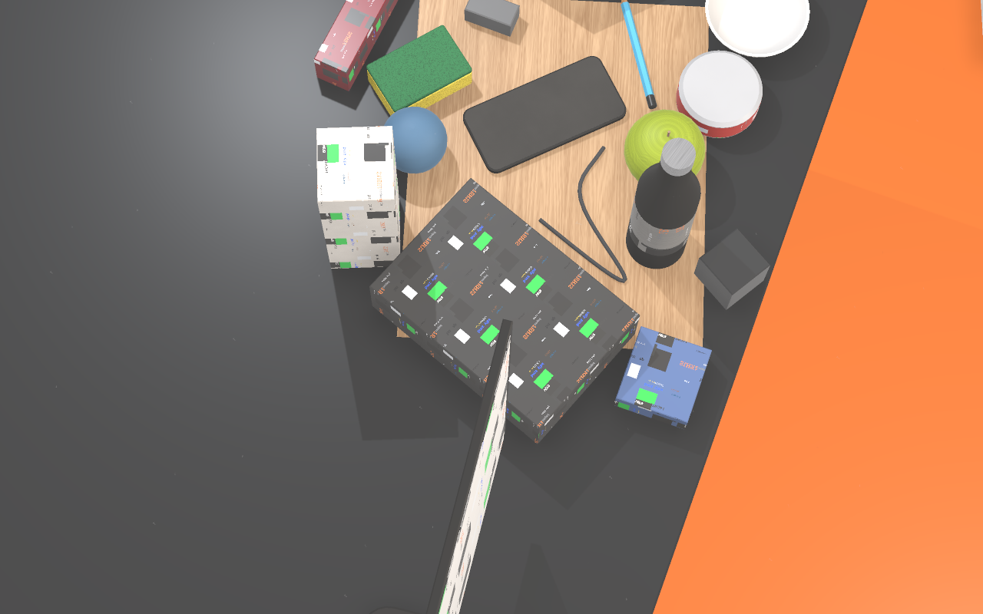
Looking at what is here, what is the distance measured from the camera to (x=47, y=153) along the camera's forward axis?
6.572 feet

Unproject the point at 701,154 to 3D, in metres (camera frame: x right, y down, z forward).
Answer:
(0.207, -0.150, 1.952)

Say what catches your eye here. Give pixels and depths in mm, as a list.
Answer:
- phone (544, 114): 2013 mm
- cube (731, 269): 1921 mm

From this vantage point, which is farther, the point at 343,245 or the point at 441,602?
the point at 343,245

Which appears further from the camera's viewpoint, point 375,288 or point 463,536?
point 375,288

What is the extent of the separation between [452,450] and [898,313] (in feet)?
3.658

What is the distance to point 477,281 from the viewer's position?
6.231 ft

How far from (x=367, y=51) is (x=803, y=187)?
3.419 ft

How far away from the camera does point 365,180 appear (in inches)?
70.72

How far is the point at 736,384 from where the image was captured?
9.174 feet

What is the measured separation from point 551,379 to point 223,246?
1.194 feet

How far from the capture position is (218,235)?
197.8 centimetres

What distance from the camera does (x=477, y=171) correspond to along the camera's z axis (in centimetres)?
200.2

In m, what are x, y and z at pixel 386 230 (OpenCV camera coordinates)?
(-0.099, -0.072, 1.869)

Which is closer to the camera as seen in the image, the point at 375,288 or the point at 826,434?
the point at 375,288

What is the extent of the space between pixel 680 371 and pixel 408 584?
332 millimetres

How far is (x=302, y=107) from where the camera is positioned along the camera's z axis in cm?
202.2

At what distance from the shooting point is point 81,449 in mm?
1910
